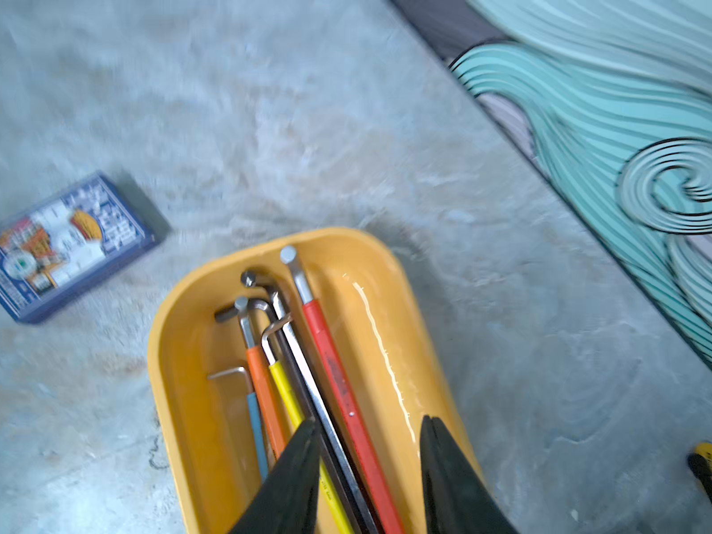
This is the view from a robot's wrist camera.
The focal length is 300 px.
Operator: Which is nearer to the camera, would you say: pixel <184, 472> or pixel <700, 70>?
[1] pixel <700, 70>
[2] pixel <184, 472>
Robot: 2
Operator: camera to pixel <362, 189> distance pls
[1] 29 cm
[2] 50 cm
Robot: 1
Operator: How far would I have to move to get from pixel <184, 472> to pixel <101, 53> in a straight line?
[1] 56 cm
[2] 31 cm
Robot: 2
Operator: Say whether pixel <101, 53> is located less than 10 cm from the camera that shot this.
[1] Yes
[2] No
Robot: 2
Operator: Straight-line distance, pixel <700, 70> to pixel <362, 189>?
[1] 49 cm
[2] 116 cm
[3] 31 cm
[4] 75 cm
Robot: 3
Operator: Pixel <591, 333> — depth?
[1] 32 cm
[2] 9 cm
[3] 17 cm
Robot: 1
